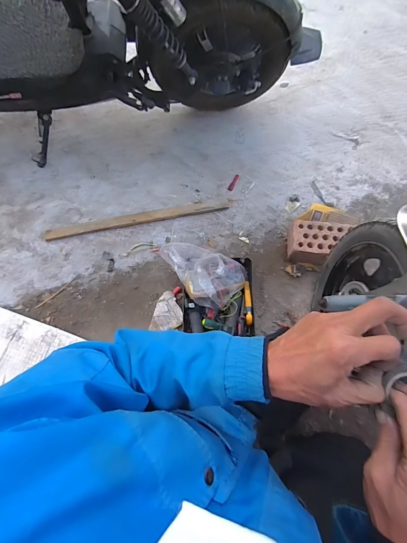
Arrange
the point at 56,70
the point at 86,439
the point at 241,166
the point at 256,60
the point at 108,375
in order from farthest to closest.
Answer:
the point at 241,166 > the point at 256,60 > the point at 56,70 > the point at 108,375 > the point at 86,439

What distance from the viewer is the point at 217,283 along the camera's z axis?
0.861m

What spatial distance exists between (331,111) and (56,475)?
1.474 m

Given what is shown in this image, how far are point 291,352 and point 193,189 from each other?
90.5cm

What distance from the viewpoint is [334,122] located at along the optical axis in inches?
48.36

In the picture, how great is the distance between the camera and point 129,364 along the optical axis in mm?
359

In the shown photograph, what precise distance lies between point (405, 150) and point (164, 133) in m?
0.964

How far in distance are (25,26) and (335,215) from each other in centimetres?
114.1

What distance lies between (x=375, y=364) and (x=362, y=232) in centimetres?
54.7

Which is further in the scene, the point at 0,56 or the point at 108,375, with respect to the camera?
the point at 0,56

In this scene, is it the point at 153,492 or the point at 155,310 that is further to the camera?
the point at 155,310

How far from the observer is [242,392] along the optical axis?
31.1 cm

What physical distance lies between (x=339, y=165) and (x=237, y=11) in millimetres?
634

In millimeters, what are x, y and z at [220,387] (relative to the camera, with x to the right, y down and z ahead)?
(19, 125, 320)

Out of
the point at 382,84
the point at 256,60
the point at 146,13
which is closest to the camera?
the point at 146,13

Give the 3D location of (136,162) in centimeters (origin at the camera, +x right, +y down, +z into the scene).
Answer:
(-25.5, -41.5, 113.0)

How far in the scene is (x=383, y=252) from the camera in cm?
69.3

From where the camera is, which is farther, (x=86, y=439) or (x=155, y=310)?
(x=155, y=310)

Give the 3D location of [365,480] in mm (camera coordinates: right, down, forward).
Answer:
(161, 207, 293)

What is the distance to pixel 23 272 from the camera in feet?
3.328

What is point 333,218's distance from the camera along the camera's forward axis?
103.1cm

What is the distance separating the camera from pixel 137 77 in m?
1.048

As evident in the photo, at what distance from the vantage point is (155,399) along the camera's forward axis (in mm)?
343
